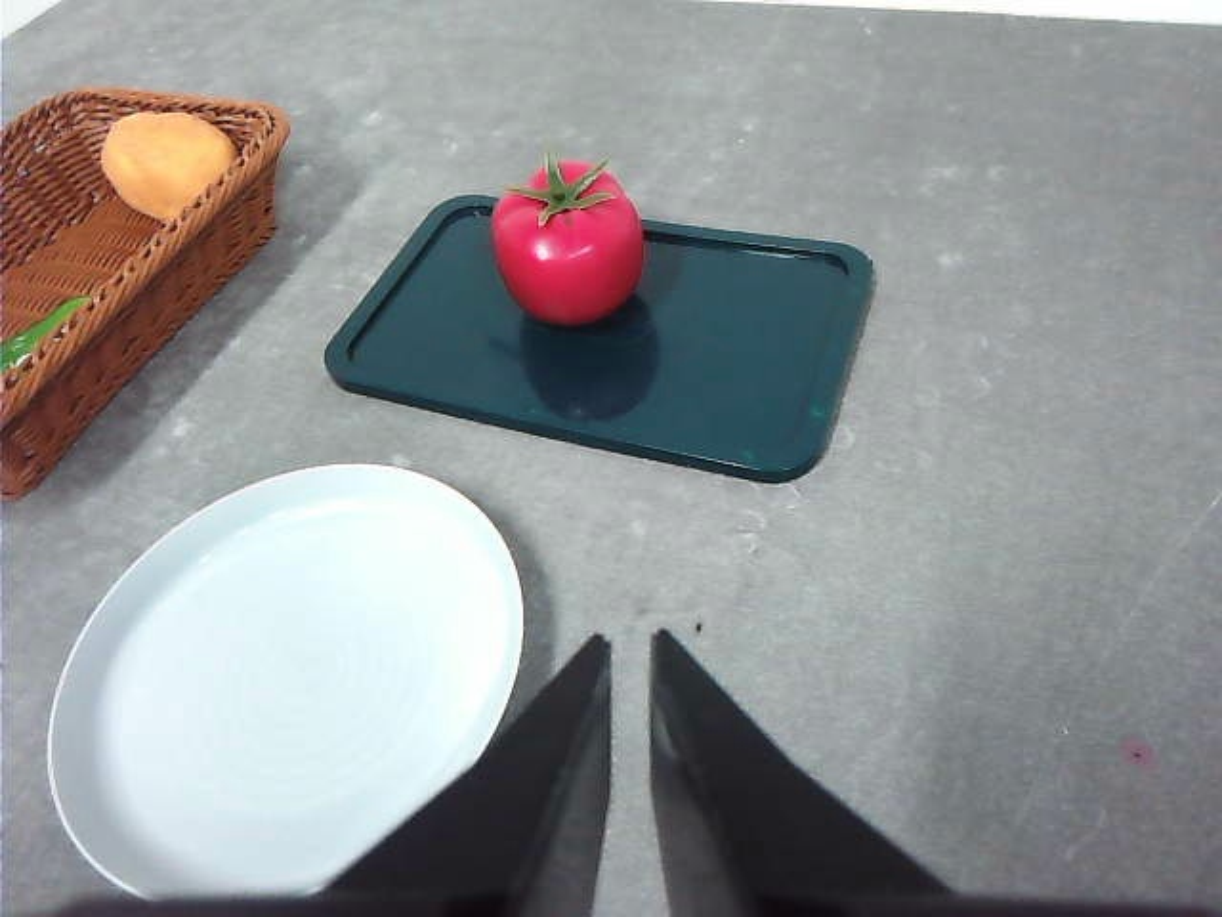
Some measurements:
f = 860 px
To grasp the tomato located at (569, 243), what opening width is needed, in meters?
0.075 m
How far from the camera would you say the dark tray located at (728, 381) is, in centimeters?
42.0 cm
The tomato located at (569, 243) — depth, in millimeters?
412 mm
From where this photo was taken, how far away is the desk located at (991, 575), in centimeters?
34.6 cm
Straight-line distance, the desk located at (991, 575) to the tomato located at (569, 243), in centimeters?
23.9 cm
